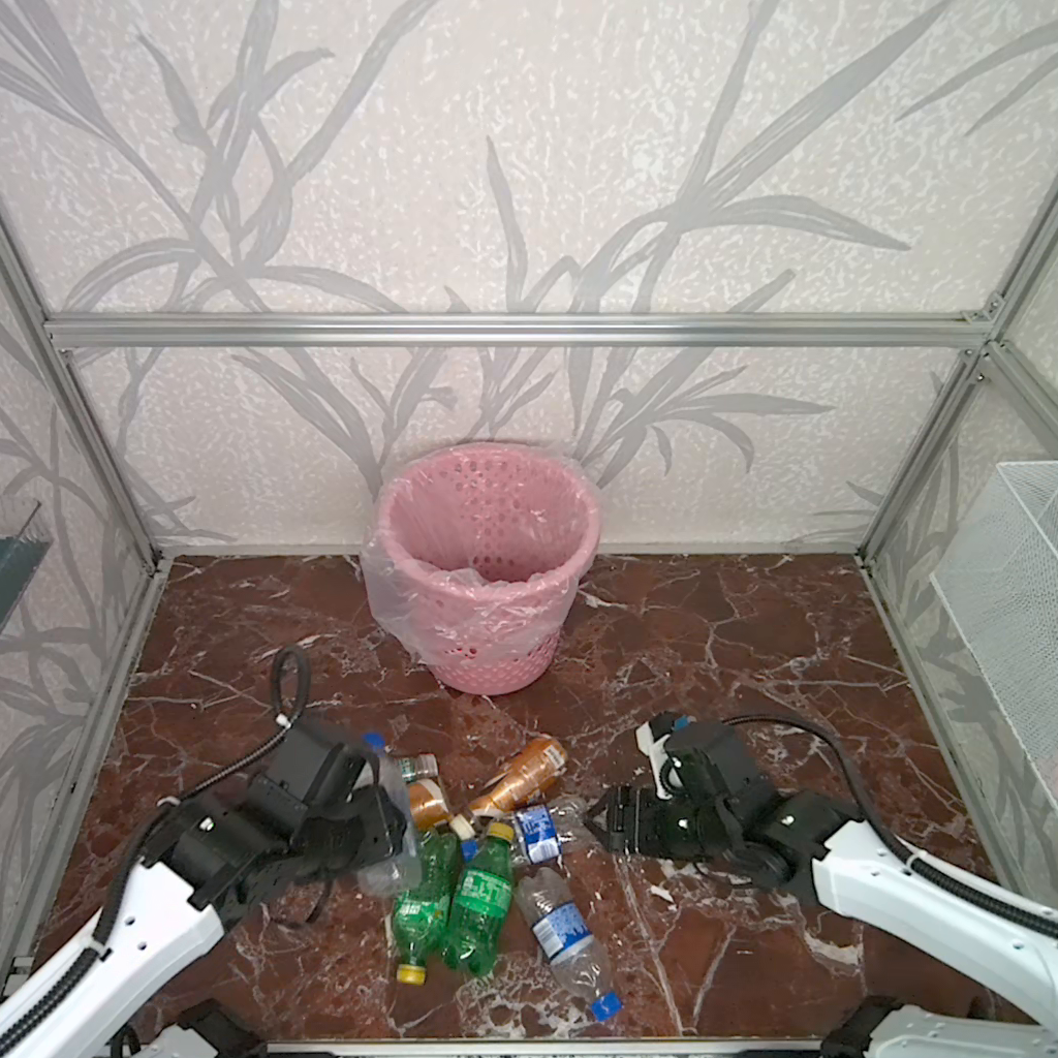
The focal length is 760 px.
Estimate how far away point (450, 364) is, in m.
1.03
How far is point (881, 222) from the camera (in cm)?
90.0
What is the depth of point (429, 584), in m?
0.85
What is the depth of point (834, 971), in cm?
83.1
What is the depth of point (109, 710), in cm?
107.8
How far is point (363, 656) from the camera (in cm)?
110.7
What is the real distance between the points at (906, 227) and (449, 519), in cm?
65.1
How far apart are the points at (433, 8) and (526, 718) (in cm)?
79.6
